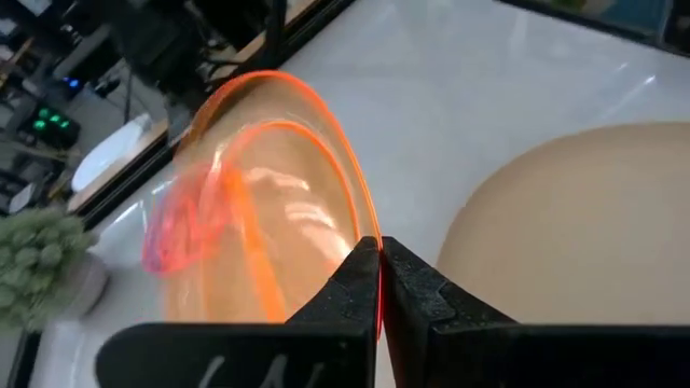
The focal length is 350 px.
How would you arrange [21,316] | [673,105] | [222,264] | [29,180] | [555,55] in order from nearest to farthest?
[222,264] → [673,105] → [555,55] → [21,316] → [29,180]

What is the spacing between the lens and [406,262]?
0.282 ft

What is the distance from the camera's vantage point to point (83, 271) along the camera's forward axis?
1.395 ft

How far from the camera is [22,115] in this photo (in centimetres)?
388.3

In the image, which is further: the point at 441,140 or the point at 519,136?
the point at 441,140

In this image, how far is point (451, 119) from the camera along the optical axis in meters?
0.32

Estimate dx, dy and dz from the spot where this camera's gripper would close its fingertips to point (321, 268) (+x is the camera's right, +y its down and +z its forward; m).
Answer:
(-0.021, 0.010, 0.032)

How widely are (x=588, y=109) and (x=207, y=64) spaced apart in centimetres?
53.7

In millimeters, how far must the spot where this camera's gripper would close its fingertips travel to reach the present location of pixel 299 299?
51

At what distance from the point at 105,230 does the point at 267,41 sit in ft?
1.33

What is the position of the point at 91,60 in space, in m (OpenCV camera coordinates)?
(-0.603, -0.322, 0.811)

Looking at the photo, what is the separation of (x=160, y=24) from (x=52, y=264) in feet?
1.09

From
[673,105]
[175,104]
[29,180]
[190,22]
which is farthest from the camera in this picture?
[29,180]

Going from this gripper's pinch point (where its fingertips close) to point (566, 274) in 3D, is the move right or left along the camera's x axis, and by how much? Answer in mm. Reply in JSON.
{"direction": "right", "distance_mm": 120}

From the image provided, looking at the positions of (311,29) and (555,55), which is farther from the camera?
(311,29)

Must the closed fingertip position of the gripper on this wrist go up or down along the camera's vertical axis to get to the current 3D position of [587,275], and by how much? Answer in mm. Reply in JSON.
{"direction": "down", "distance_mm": 26}

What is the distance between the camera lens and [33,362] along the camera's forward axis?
0.46m

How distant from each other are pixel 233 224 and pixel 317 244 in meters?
0.05

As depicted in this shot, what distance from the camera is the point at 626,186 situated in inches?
8.40

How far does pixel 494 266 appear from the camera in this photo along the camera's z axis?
0.747 feet

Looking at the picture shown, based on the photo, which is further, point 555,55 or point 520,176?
point 555,55

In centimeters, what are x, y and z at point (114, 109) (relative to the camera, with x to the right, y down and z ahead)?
(-269.2, -102.3, 399.7)

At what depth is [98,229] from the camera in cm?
57.8

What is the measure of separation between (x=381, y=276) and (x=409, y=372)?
24mm

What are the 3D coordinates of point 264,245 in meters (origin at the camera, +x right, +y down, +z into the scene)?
(-0.038, 0.022, 0.162)

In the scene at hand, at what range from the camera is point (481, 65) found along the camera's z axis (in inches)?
13.12

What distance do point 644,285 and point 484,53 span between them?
9.67 inches
